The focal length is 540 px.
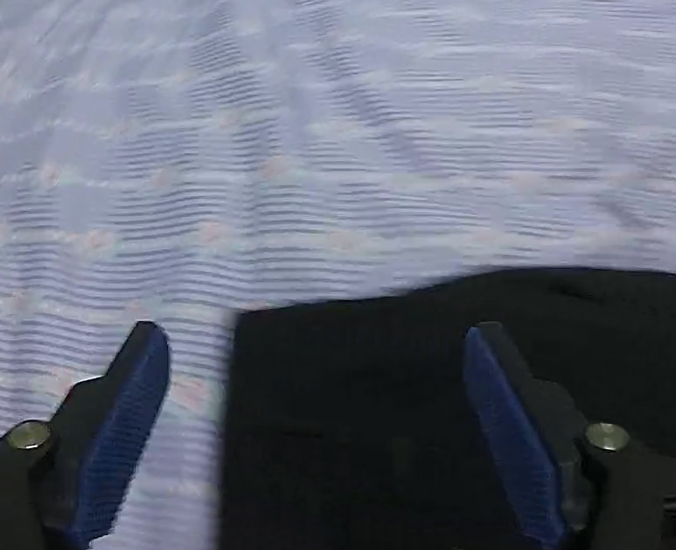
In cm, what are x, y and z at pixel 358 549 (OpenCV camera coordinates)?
(1.0, 12.6, 22.2)

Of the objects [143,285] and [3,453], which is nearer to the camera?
[3,453]

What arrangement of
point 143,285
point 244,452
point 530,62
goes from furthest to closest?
point 530,62
point 143,285
point 244,452

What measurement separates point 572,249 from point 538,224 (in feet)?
0.096

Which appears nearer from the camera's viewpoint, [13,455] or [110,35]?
[13,455]

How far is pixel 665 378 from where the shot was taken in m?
0.268

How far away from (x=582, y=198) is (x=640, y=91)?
15.8 cm

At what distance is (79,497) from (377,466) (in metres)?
0.189

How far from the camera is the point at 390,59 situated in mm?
414

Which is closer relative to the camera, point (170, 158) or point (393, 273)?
point (393, 273)

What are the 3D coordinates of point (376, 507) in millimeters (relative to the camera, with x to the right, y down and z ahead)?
(18, 108, 230)

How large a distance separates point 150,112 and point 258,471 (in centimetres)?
28.3

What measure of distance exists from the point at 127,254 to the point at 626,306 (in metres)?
0.308

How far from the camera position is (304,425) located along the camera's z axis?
245mm

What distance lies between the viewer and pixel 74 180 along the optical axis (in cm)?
35.4

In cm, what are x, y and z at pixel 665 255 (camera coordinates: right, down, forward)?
(22.9, -0.6, 32.4)

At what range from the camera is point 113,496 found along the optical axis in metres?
0.077

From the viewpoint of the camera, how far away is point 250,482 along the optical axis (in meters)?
0.238

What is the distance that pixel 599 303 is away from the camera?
0.914ft

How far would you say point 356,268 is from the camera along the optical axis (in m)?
0.321

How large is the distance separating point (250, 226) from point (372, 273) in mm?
83

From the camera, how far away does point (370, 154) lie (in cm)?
36.4

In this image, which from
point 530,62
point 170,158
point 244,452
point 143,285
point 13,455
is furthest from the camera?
point 530,62
